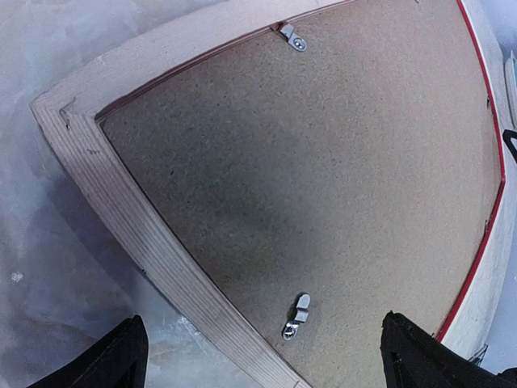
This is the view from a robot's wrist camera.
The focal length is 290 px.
Are the gripper fingertips closer than 8 cm to the small metal clip at (289, 331)? (yes/no)
Yes
